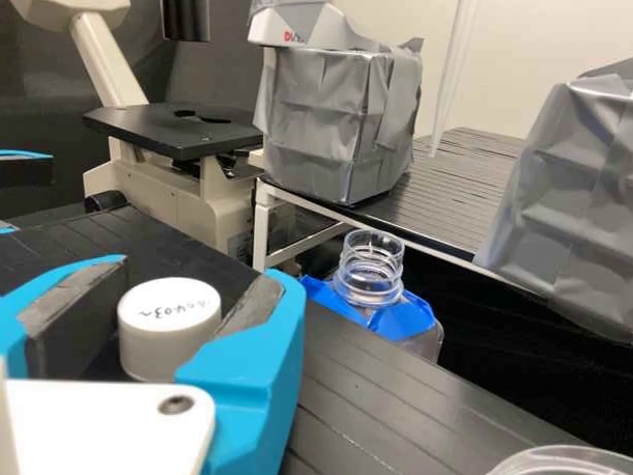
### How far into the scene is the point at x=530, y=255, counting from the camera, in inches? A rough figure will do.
Roughly 10 inches.

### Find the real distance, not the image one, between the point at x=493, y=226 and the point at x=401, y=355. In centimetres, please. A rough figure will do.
11 centimetres or so.

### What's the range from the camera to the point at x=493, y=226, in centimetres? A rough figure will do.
Roughly 26 centimetres.

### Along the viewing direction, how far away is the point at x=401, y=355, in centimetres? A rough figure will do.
Roughly 20 centimetres.

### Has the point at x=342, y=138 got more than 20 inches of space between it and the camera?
No.

